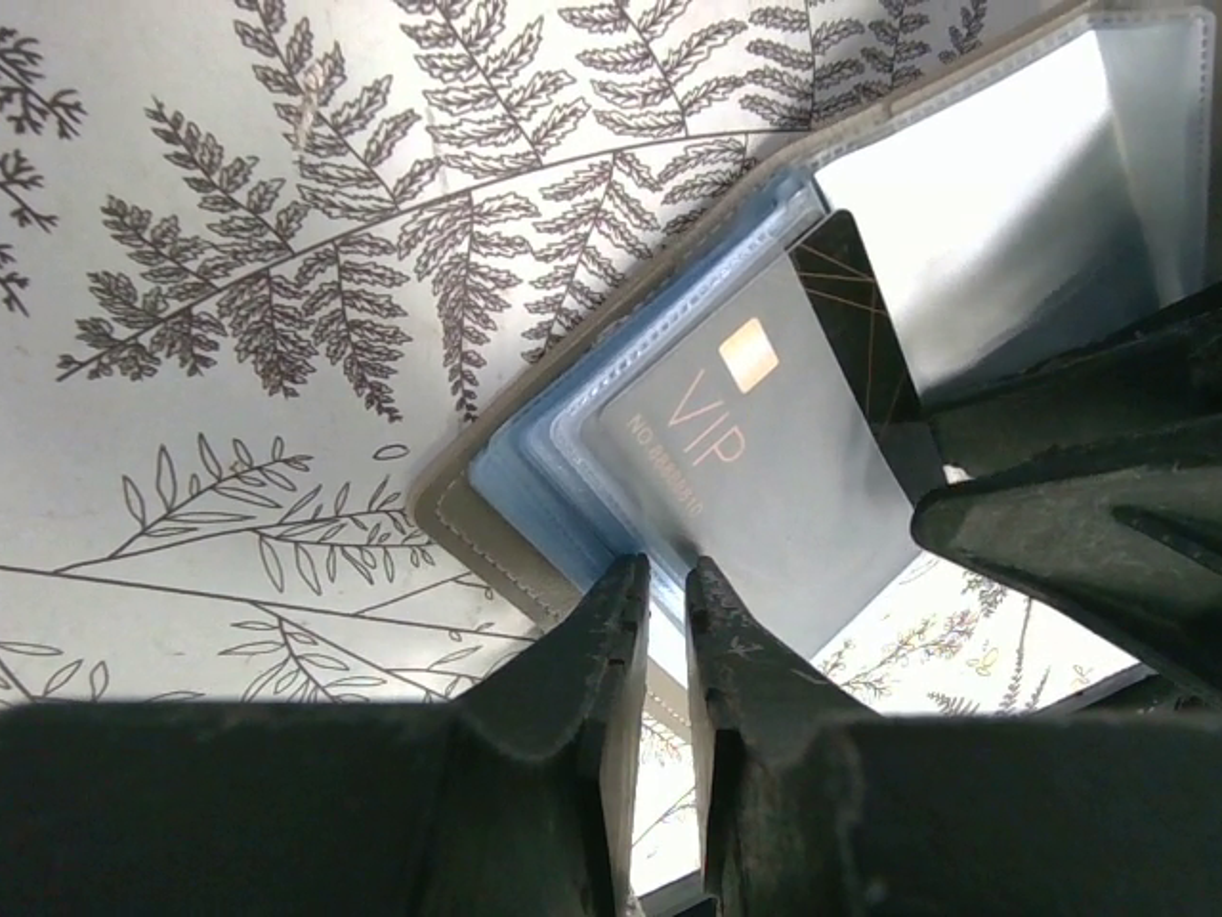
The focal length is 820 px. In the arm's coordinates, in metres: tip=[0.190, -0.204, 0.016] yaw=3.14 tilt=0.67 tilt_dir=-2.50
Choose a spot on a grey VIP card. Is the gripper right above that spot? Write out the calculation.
Grey VIP card: at (728, 440)
Where the gripper would land: (659, 567)
Offset right in the image ~ 0.015 m
Offset up in the image ~ 0.022 m
Image right, in the arm's axes = (cos(yaw), sin(yaw)) = (cos(3.14), sin(3.14)) = (-1.000, 0.002)
Image up, in the arm's axes = (-sin(yaw), cos(yaw)) = (-0.002, -1.000)
Move = offset right * image right + offset up * image up = 0.015 * (-1.000, 0.002) + 0.022 * (-0.002, -1.000) = (-0.015, -0.022) m
New position = tip + move = (0.190, -0.204) + (-0.015, -0.022) = (0.175, -0.226) m
Distance to move = sqrt((-0.015)**2 + (-0.022)**2) = 0.027 m
Lined up (within 0.02 m)? 0.027 >= 0.02, so no
